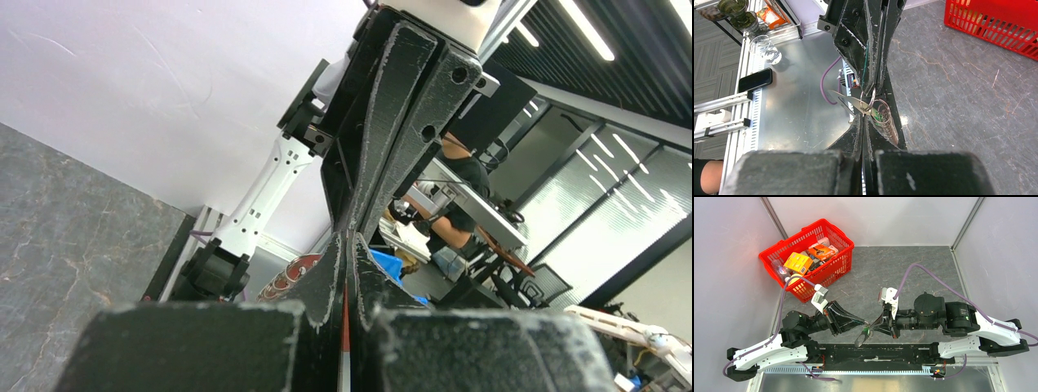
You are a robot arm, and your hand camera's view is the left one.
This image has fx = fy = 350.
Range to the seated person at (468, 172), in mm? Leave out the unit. 1004
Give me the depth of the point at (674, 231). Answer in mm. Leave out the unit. 3354
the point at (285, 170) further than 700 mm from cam nope
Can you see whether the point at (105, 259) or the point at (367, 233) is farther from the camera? point at (105, 259)
